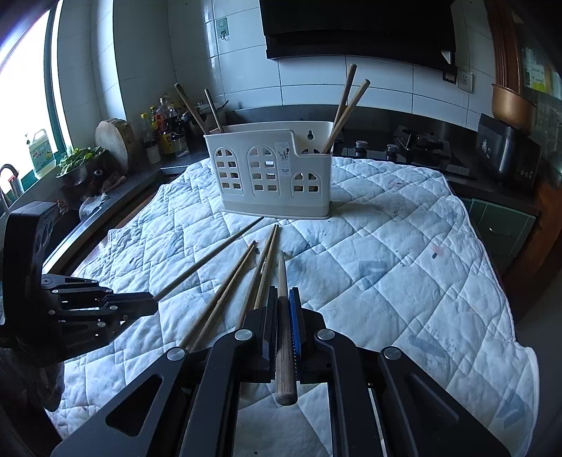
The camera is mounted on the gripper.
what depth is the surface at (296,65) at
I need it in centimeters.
79.1 cm, roughly.
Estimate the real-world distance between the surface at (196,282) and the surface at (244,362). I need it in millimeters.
Estimated: 212 mm.
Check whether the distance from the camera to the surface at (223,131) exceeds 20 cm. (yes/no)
Yes
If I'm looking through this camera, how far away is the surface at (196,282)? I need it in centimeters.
The camera is 26.0 cm from the surface at (196,282).
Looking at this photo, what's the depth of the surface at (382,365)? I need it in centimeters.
Somewhere near 6.2 cm.
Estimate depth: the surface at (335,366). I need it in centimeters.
Around 6.4 cm.
